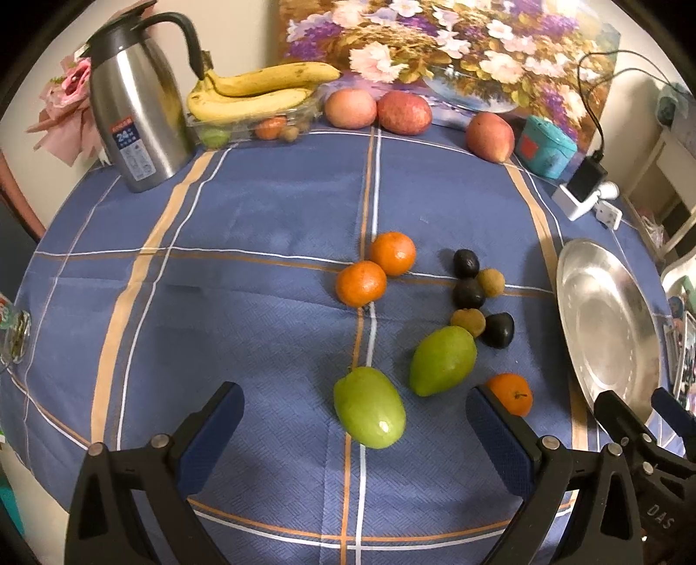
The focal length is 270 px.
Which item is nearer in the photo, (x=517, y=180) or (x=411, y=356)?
(x=411, y=356)

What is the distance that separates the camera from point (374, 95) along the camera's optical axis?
1.063 feet

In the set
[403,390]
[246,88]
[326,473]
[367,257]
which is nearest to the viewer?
[326,473]

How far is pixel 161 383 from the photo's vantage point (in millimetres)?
165

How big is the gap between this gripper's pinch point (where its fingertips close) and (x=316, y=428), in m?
0.061

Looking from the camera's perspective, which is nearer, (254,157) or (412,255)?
(412,255)

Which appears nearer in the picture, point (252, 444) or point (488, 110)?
point (252, 444)

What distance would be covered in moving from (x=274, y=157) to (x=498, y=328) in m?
0.304

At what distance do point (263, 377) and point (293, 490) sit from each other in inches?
3.22

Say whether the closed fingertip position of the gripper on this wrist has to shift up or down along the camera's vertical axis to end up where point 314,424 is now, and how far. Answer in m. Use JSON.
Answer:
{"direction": "down", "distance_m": 0.044}

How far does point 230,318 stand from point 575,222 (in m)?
0.463

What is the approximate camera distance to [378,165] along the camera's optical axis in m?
0.281

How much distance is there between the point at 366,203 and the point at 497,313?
16.1 centimetres

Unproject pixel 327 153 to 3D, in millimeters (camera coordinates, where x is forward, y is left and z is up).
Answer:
(289, 30, 187)

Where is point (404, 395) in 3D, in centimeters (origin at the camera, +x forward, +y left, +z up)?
(17.5, -3.6, -6.2)

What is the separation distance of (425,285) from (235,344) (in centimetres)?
15.7

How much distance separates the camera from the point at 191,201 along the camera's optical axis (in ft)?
0.810

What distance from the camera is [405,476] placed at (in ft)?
0.491

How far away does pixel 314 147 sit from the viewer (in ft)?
0.968

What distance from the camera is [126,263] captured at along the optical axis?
21.0 centimetres

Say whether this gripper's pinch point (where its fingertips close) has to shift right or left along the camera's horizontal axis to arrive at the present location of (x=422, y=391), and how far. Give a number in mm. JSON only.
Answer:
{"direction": "right", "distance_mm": 44}

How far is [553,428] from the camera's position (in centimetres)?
16.2

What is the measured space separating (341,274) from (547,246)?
246mm

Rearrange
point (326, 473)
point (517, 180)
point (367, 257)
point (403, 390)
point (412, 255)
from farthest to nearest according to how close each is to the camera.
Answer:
1. point (517, 180)
2. point (367, 257)
3. point (412, 255)
4. point (403, 390)
5. point (326, 473)

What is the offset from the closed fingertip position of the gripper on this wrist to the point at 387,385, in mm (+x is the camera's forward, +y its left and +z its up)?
(20, -21, -12)

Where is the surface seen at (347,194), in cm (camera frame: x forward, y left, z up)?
(25.6, 0.5, 11.3)

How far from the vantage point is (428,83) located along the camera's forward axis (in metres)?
0.296
